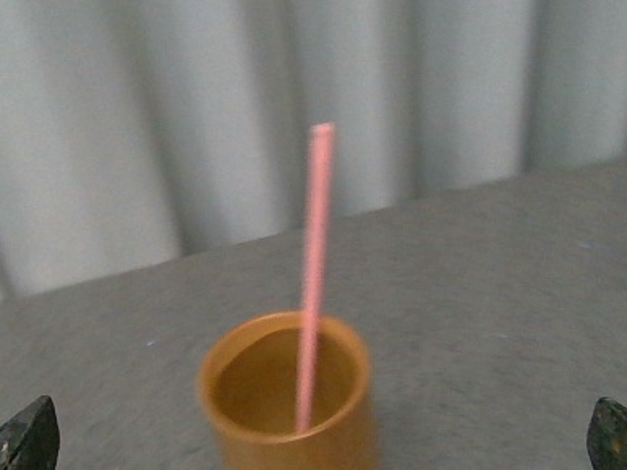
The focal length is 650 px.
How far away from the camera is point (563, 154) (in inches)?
27.62

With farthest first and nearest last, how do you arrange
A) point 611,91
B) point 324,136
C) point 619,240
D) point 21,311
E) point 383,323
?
point 611,91 → point 619,240 → point 21,311 → point 383,323 → point 324,136

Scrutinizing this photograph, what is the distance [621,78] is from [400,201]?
232 millimetres

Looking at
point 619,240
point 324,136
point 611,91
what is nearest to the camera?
point 324,136

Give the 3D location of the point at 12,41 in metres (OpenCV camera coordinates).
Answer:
(-0.225, -0.145, 0.471)

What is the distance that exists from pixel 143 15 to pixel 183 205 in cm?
17.8

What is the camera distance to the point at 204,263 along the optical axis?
1.956 ft

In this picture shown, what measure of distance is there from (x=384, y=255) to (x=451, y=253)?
0.059 meters

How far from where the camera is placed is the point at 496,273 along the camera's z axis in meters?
0.560

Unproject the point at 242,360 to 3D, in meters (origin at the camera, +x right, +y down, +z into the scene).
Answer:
(-0.037, 0.065, 0.328)

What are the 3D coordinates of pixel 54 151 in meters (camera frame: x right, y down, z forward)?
(-0.216, -0.070, 0.525)

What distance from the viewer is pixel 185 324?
525 mm

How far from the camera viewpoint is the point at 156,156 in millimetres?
570

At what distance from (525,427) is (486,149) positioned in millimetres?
312

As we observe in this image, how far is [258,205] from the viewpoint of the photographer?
2.028ft

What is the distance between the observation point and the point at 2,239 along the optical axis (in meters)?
0.573

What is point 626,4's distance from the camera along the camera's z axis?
0.605 m

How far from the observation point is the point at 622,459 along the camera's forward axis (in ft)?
0.308

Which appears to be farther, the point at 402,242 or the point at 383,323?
the point at 402,242

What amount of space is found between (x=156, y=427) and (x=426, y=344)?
20.8 centimetres

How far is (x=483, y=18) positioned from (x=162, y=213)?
0.335 metres

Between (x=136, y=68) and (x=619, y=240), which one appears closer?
(x=136, y=68)

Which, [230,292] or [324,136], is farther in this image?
[230,292]
